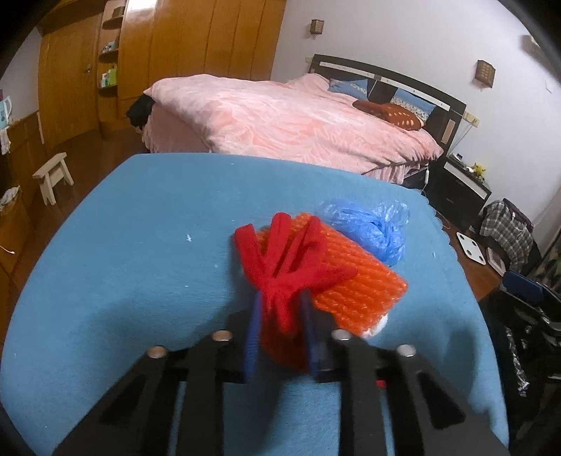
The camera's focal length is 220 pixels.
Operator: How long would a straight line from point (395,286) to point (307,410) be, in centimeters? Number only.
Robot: 10.1
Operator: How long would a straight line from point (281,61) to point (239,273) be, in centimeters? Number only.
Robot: 354.1
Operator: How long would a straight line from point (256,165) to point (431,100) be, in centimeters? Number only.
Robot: 211.9
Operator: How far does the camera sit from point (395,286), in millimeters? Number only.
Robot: 122
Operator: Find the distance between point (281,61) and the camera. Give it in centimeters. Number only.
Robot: 244.5
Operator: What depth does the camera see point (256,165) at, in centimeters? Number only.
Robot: 32.8
